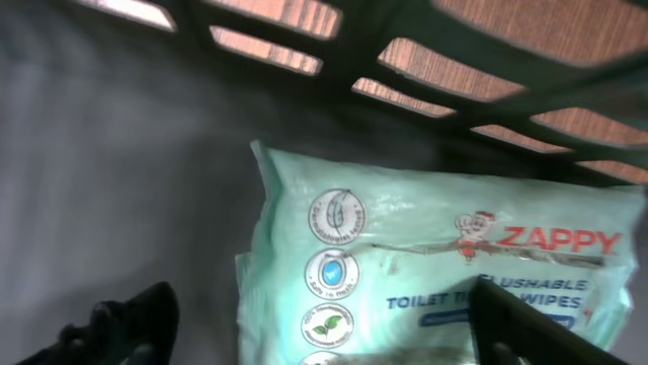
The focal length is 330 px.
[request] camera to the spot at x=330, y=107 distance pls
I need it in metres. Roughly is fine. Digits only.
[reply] 0.11
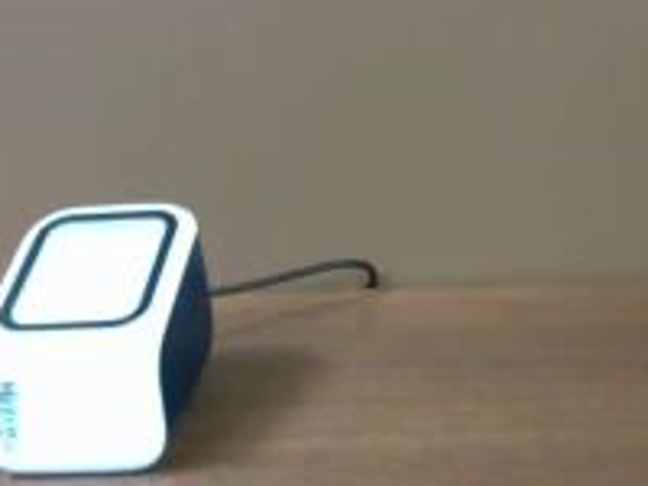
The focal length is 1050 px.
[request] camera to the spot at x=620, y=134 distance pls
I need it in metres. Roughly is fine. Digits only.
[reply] 0.57
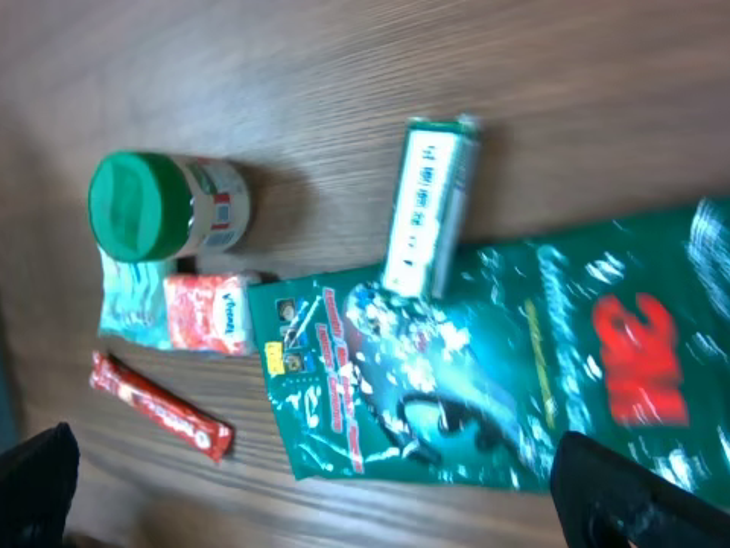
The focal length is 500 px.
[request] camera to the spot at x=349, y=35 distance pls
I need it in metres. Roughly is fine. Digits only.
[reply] 0.29
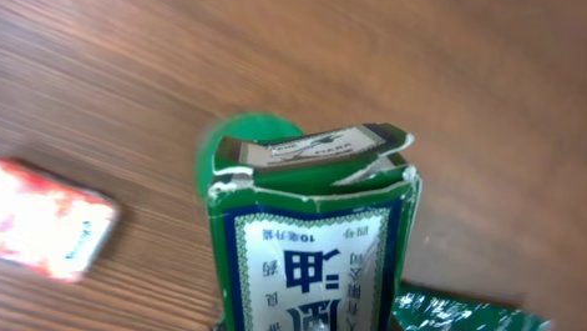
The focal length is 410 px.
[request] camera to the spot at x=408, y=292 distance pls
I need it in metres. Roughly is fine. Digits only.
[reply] 0.34
